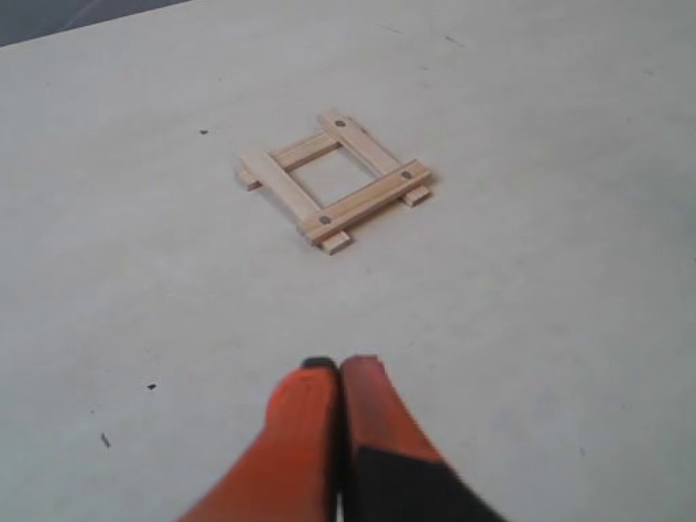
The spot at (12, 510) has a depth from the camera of 32.5 centimetres.
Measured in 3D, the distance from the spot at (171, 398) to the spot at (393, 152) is 25.3 centimetres.
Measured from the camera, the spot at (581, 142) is 53.8 centimetres away.
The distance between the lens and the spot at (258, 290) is 41.9 centimetres.
